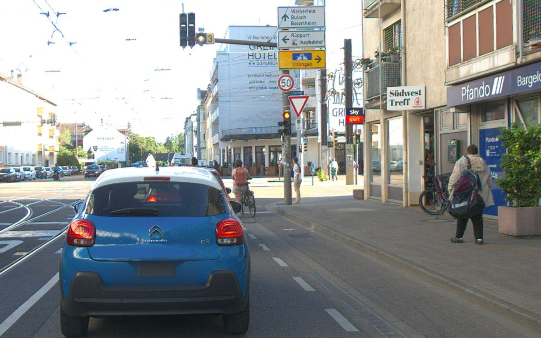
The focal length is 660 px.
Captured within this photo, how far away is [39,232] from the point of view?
571 inches

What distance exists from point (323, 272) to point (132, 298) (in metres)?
4.83

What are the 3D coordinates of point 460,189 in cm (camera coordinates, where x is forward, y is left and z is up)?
(1102, -309, -32)

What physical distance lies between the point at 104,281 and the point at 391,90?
13.9m

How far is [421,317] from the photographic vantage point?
6851mm

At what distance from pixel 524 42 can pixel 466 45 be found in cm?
233

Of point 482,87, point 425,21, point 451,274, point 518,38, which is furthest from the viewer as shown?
point 425,21

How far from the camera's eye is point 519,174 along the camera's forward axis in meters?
11.8

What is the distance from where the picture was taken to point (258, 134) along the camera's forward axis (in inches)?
2926

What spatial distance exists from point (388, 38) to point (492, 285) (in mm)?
14597

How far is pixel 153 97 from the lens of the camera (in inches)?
1595

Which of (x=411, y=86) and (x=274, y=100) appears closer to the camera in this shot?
(x=411, y=86)

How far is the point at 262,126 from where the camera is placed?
74.4 metres

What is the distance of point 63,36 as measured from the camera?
20.4 meters

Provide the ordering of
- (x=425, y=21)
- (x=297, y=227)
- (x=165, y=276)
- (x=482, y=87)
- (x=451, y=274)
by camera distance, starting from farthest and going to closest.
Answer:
(x=425, y=21) → (x=297, y=227) → (x=482, y=87) → (x=451, y=274) → (x=165, y=276)

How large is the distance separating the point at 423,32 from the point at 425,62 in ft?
2.59

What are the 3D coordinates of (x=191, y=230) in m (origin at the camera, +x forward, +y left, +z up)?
(5.55, 0.67, -0.50)

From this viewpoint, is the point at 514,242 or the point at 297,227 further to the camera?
the point at 297,227

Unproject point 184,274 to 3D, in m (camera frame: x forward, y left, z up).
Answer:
(5.49, 0.72, -0.84)

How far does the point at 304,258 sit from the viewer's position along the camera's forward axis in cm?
1123

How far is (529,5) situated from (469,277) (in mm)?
5730

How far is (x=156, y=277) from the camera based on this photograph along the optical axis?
5397mm
